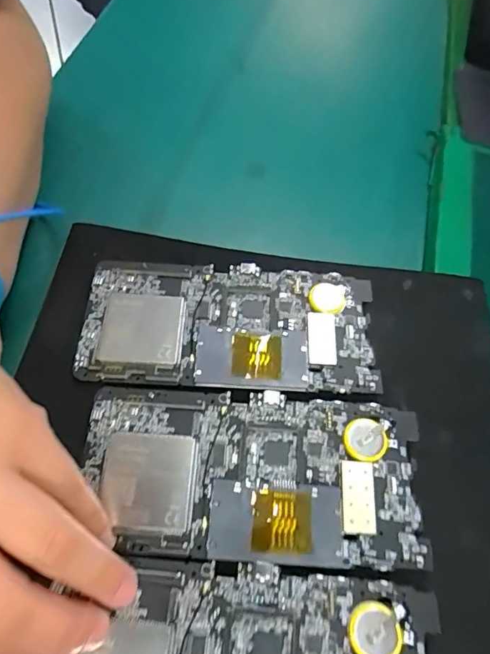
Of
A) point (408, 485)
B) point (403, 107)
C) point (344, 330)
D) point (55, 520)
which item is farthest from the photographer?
point (403, 107)

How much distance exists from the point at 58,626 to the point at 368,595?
11.9 cm

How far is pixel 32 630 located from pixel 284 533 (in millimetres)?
99

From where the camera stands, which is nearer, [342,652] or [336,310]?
[342,652]

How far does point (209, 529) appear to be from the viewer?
194 mm

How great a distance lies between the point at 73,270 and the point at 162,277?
5.4 cm

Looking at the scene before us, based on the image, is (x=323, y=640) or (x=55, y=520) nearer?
(x=55, y=520)

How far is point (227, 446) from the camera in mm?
212

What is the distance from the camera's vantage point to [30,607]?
141 mm

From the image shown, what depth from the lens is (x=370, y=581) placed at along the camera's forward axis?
0.186 meters

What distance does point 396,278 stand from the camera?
26.6cm

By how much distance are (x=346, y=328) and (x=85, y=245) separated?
16.0 cm

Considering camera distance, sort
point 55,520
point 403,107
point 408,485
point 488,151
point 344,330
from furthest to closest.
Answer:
point 403,107 > point 488,151 > point 344,330 > point 408,485 > point 55,520

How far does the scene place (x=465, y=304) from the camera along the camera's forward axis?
0.260m

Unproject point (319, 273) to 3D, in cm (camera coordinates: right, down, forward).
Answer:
(4.3, -3.1, 26.0)

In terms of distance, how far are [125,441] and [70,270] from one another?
0.111 m

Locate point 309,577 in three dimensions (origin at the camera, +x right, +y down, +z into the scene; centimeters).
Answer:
(2.7, 10.4, 18.6)

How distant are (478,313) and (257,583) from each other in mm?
186

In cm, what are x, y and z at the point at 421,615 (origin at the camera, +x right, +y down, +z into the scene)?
(7.1, 11.6, 18.1)

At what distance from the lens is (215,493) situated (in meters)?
0.199

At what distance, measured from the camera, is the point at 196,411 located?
21.8 cm

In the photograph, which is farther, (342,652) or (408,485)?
(408,485)

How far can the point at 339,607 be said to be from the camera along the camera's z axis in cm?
18.2
